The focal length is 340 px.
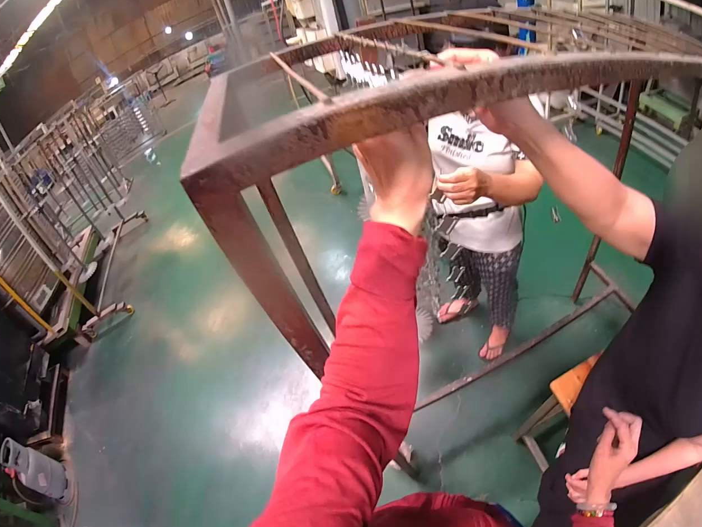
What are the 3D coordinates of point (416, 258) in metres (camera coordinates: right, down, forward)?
(0.059, -0.005, 0.303)

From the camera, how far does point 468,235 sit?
3.309ft

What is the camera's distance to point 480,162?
2.744 feet

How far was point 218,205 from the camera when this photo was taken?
0.221 m

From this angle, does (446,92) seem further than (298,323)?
No

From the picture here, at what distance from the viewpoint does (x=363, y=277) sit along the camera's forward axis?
1.022 feet

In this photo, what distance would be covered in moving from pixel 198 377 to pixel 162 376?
0.936 ft

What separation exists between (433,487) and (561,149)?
4.501 feet

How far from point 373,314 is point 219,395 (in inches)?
67.85

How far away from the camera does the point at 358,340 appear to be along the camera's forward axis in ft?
1.045

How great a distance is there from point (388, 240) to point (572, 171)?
0.244 meters

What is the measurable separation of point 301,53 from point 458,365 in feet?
4.731

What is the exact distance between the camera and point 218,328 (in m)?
1.985

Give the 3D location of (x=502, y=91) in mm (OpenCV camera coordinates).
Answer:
(117, -139, 229)

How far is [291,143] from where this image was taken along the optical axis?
21.2 centimetres

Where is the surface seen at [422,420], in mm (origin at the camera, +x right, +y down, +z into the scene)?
(309, 702, 1400)

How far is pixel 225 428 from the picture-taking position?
1583 mm

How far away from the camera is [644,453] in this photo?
1.339ft

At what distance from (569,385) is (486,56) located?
2.854 feet
